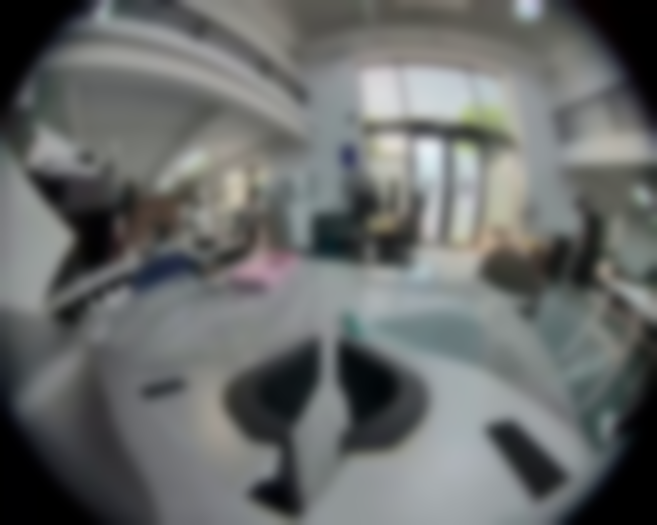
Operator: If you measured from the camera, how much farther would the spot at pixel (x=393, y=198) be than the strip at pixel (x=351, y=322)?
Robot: 2.35 metres
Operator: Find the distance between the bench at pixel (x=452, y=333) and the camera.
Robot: 0.23 metres
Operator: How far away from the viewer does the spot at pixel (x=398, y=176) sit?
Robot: 2.52 metres
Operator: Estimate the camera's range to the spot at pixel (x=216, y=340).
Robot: 0.23 metres
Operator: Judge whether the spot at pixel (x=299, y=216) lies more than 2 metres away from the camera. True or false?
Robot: true
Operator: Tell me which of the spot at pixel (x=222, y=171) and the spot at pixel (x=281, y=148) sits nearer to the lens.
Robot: the spot at pixel (x=281, y=148)
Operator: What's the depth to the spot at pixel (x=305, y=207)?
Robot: 3.09 metres
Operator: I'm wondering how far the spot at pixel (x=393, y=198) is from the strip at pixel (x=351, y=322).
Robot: 2.89 metres
